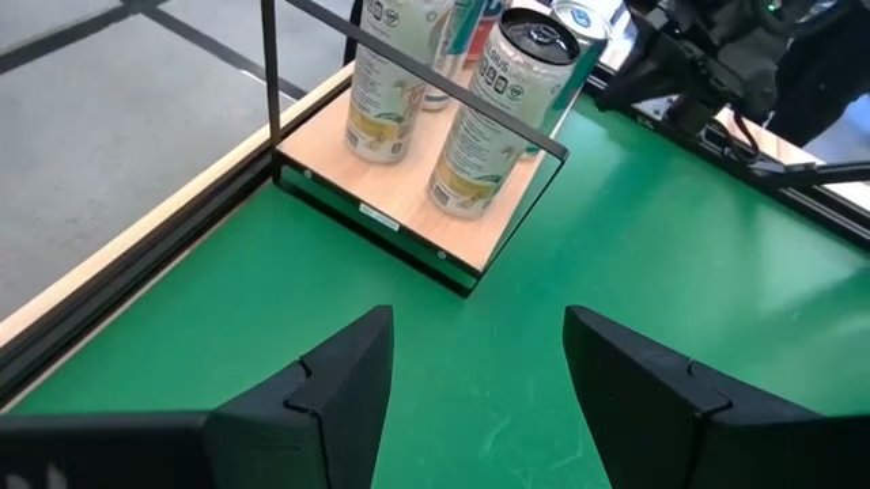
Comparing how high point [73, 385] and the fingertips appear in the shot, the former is lower.
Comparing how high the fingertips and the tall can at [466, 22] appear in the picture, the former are lower.
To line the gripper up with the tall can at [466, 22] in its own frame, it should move 0.01 m right and 0.11 m up.
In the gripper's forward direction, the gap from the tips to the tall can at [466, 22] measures 0.32 m.
